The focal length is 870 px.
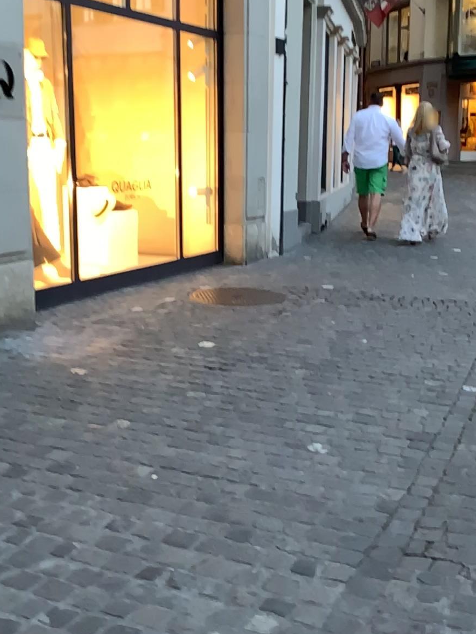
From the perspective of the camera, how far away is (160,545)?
2.88 m

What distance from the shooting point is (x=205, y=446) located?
3.75m

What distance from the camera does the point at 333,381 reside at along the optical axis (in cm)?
468

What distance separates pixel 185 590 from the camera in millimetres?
2606

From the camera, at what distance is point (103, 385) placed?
178 inches

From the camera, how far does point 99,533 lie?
9.69 feet

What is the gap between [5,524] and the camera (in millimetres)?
3006

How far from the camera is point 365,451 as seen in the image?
3718mm

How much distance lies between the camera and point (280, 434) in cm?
391
